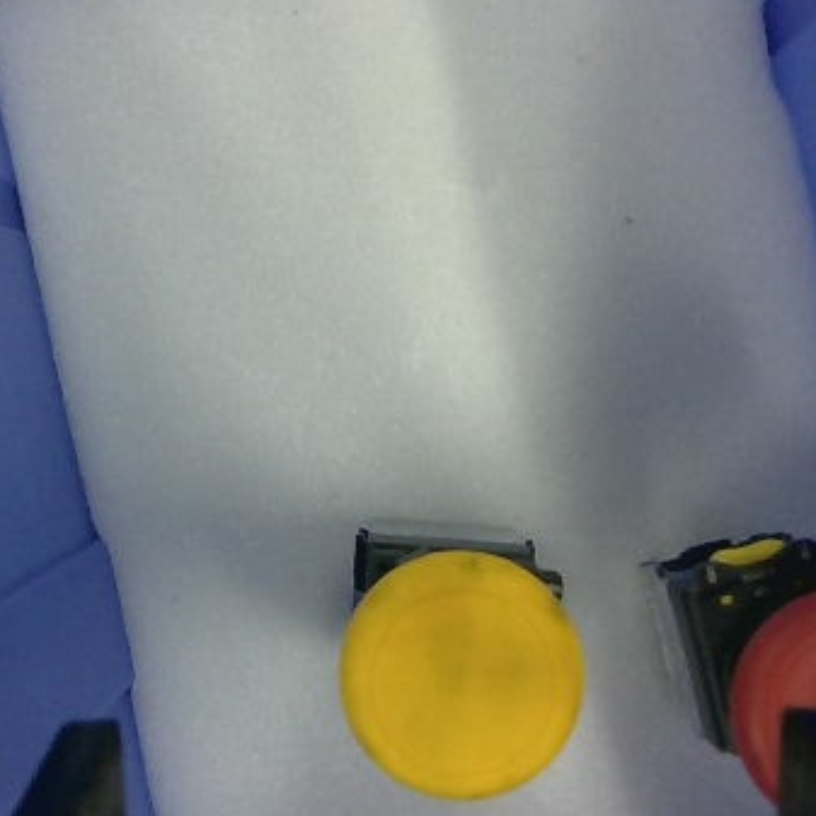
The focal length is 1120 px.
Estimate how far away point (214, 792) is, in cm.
25.6
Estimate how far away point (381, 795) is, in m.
0.255
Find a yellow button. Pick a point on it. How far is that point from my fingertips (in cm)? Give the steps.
Where the fingertips would meet: pixel (446, 750), depth ≈ 16.0 cm
Yellow button: pixel (461, 664), depth ≈ 17.8 cm
Forward = object depth - fingertip depth = 17.8 - 16.0 = 1.8 cm
Right of the fingertips ≈ 0.4 cm
Down from the fingertips ≈ -0.7 cm
Straight-line distance = √(forward² + right² + down²) = √(1.8² + 0.4² + (-0.7)²) = 2.0 cm
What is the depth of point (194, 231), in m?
0.262
